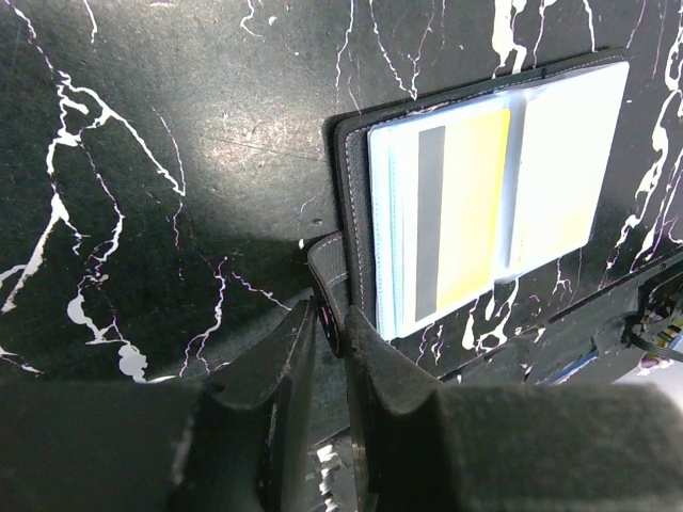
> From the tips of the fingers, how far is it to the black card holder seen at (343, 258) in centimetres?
Distance from the fingertips to the black card holder: 2.5 cm.
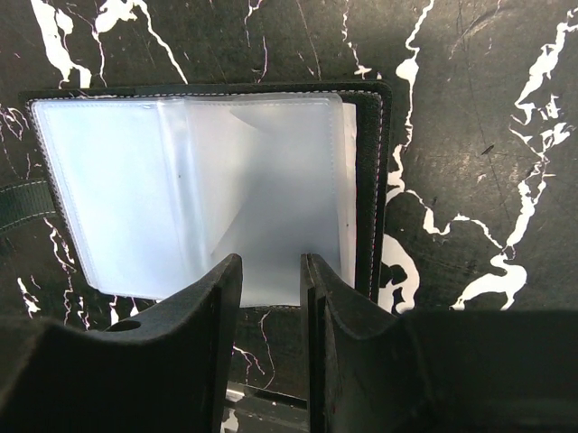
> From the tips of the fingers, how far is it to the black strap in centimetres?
Distance from the fingertips to the black strap: 14.2 cm.
